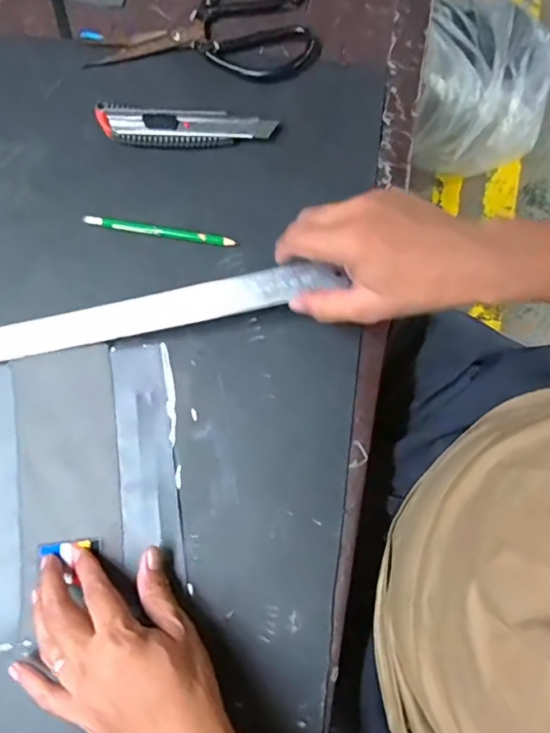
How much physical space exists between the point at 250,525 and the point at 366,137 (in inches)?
14.39

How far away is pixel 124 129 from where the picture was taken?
18.07 inches

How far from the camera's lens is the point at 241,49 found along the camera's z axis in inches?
19.18

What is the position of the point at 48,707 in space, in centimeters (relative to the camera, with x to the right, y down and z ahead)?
(-15.3, 23.0, 33.7)

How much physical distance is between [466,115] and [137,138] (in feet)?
3.158

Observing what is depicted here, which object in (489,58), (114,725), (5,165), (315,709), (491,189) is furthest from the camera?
(491,189)

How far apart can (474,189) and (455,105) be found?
272mm

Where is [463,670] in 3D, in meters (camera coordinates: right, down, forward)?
(0.111, 0.179, 0.294)

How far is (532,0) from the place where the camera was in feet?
4.656

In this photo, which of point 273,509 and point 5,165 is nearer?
point 273,509

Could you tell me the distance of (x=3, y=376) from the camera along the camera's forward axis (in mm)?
423

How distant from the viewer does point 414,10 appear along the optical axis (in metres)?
0.494

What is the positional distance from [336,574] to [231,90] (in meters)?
0.436

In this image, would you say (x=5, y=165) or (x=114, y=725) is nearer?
(x=114, y=725)

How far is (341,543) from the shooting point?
392 millimetres

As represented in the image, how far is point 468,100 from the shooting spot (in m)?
1.139

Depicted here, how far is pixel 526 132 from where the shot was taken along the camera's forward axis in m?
1.212

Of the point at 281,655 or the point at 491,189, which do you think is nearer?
the point at 281,655

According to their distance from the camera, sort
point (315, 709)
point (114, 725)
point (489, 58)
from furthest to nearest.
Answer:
point (489, 58)
point (315, 709)
point (114, 725)

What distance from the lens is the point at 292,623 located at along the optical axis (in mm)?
378

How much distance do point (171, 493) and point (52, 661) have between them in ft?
0.441

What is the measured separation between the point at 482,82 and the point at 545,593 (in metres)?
1.226

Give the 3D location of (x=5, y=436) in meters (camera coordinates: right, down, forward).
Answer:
(-0.225, 0.058, 0.417)
